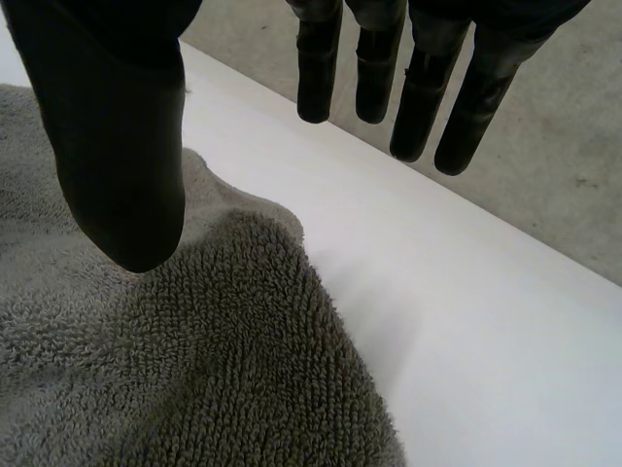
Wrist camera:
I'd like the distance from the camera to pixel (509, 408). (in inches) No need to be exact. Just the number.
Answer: 10
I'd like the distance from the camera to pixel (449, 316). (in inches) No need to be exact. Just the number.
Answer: 13
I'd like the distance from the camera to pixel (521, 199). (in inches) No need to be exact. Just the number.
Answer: 24
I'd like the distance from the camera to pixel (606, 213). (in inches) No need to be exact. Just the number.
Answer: 22
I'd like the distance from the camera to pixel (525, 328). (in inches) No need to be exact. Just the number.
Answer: 14
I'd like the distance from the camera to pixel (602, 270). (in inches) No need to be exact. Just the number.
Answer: 23
